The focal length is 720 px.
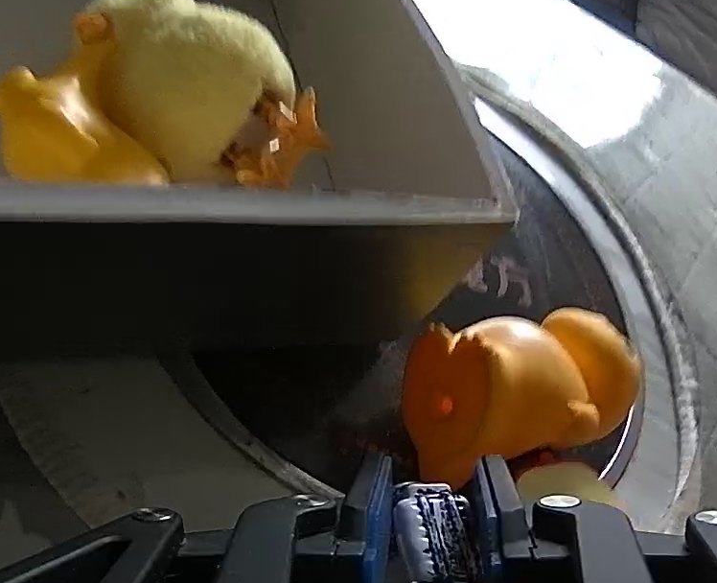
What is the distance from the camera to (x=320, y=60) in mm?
282

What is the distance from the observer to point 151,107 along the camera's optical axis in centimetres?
19.2

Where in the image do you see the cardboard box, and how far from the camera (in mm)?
[85, 201], 129 mm

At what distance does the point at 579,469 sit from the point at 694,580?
0.419 ft

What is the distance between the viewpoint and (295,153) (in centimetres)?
21.3

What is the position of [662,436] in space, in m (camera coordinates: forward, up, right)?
(0.284, -0.063, 0.130)

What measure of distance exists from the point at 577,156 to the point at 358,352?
0.221m

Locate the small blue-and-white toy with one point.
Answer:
[438, 535]

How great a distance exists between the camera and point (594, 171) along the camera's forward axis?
38.8 centimetres

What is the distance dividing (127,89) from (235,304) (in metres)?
0.072

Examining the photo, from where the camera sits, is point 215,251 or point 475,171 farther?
point 475,171

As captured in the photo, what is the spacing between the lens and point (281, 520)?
0.320ft

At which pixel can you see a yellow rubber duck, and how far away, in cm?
(65, 128), 17.3 cm

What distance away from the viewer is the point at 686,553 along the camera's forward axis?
0.281 feet

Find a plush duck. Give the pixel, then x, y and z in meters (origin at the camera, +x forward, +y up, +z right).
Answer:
[199, 79], at (0.193, 0.060, -0.046)

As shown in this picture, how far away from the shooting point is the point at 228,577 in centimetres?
8.1

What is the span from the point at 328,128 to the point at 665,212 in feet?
0.794

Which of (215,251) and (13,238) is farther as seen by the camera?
(215,251)

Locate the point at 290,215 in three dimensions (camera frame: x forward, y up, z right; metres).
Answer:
(0.153, 0.016, -0.015)

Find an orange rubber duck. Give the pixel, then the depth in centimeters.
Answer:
(514,382), 19.3 centimeters

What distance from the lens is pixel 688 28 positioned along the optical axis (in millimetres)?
1781

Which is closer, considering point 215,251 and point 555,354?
point 215,251
